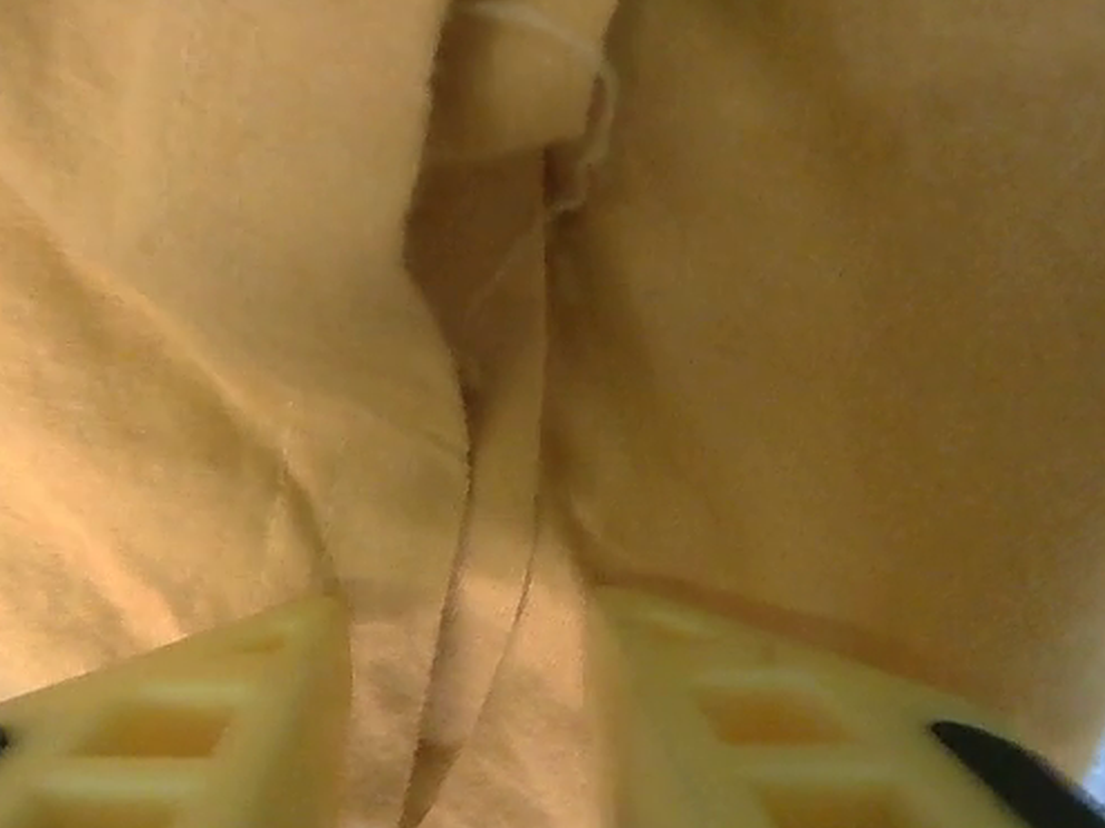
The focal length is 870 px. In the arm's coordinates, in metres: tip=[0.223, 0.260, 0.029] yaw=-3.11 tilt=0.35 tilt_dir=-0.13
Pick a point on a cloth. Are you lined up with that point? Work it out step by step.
Cloth: pixel (454, 197)
Going straight down, the gripper lands at: (475, 623)
Offset right in the image ≈ 0.000 m
Offset up in the image ≈ 0.048 m
Image right, in the arm's axes = (cos(yaw), sin(yaw)) = (cos(-3.11), sin(-3.11)) = (-1.000, -0.032)
Image up, in the arm's axes = (-sin(yaw), cos(yaw)) = (0.032, -1.000)
Move = offset right × image right + offset up × image up = 0.000 × (-1.000, -0.032) + 0.048 × (0.032, -1.000) = (0.002, -0.048) m
Target = tip + move = (0.223, 0.260) + (0.002, -0.048) = (0.225, 0.212) m
Length of the move = √(0.002² + (-0.048)²) = 0.048 m
Lined up (within 0.02 m)? 0.048 ≥ 0.02, so no
